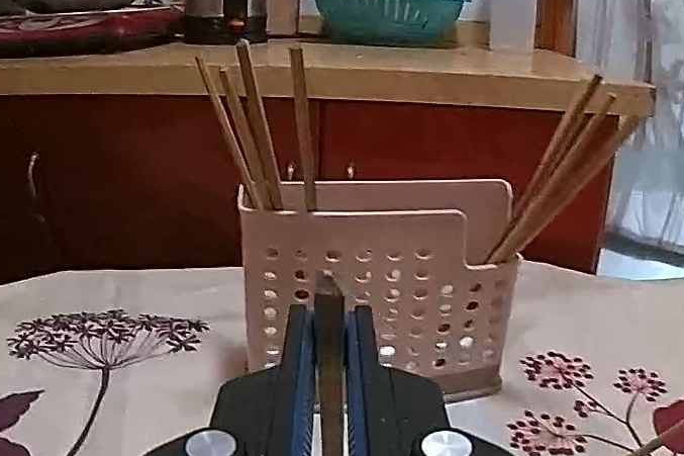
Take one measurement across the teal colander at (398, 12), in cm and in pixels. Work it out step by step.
Real size ≈ 24.5 cm
Opposite edges: (318, 12), (461, 12)
Size in pixels = 461 - 318 = 143 px
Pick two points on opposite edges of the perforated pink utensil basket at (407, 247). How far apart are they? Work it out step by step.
Real size ≈ 17.8 cm
Opposite edges: (246, 292), (513, 289)
Size in pixels = √((513 - 246)² + (292 - 289)²) = 267 px
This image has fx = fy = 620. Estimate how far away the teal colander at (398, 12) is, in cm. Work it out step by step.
Distance = focal length · real size / size in pixels = 620 · 24.5 / 143 = 106.2 cm
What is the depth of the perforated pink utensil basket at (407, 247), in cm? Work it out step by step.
Distance = focal length · real size / size in pixels = 620 · 17.8 / 267 = 41.3 cm
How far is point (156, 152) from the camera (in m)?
0.782
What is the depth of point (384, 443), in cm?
8.1
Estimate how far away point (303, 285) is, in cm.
38.2
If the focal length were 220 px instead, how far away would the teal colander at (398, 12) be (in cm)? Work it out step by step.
Distance = focal length · real size / size in pixels = 220 · 24.5 / 143 = 37.7 cm
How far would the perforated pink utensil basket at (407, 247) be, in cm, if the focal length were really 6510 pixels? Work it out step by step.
Distance = focal length · real size / size in pixels = 6510 · 17.8 / 267 = 434.0 cm
